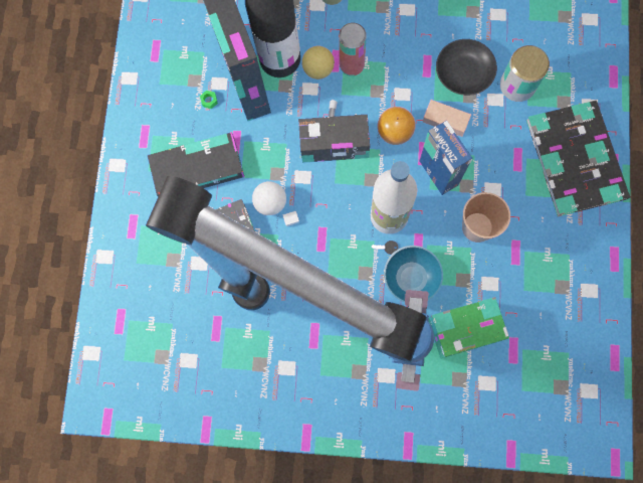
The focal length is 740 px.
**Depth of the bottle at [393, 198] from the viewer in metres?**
Approx. 1.27 m

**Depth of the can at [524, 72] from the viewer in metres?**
Approx. 1.42 m

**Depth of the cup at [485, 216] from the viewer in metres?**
Approx. 1.48 m

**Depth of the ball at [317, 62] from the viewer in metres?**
Approx. 1.49 m

